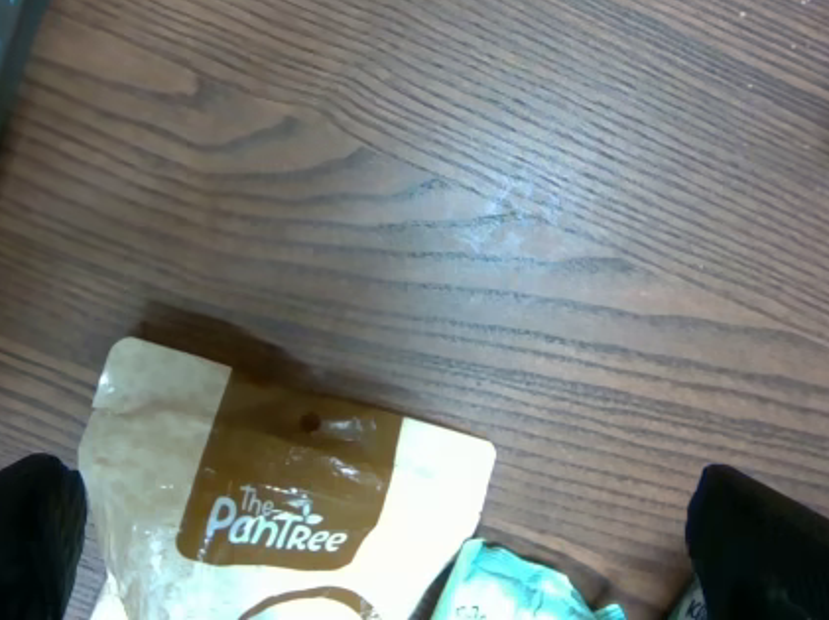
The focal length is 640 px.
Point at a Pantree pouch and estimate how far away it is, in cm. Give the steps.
Position in the image: (286, 500)
Edge pixels: (79, 464), (443, 566)
Apparent span = √((443 - 79)² + (566 - 464)²) = 378 px
Physical span ≈ 14.3 cm
Depth = focal length × physical span / apparent span = 640 × 14.3 / 378 = 24.2 cm
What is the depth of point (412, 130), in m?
0.250
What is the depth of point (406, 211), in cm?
25.3
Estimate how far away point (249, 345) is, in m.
0.254
